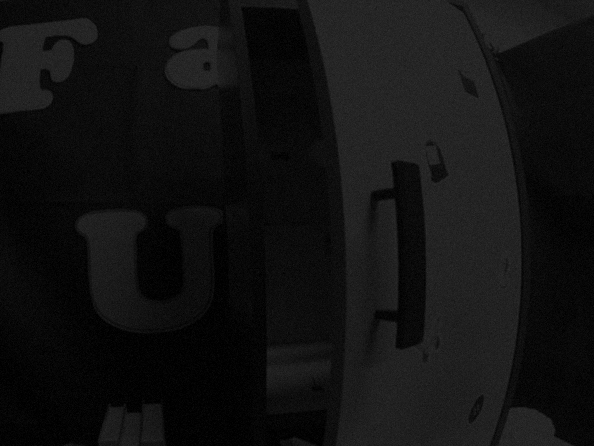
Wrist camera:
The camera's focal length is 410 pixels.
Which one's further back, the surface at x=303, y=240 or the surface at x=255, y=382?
The surface at x=303, y=240
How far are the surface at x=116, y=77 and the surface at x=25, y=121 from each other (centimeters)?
24.8 centimeters
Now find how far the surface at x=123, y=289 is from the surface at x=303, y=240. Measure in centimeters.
39.9 centimeters
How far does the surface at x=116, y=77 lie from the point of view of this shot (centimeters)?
83.6 centimeters
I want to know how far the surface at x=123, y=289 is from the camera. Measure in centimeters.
78.3 centimeters
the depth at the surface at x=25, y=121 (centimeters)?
74.5 centimeters
